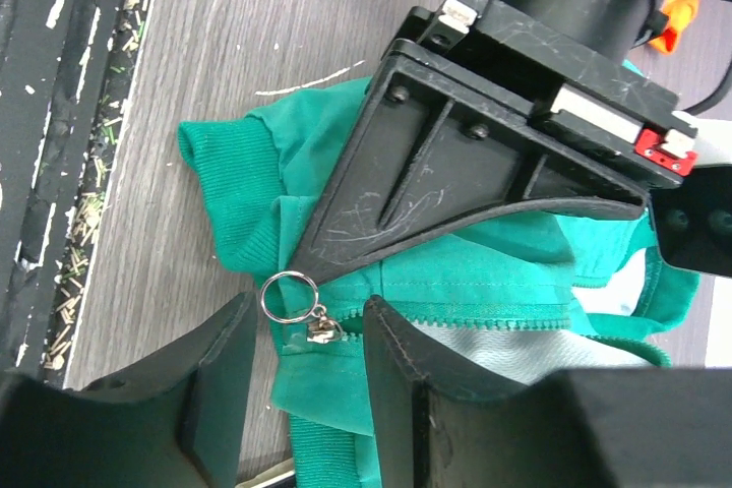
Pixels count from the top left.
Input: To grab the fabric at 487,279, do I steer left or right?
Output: Right, judging by the image.
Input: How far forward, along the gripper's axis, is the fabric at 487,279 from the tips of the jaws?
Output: Approximately 0.9 cm.
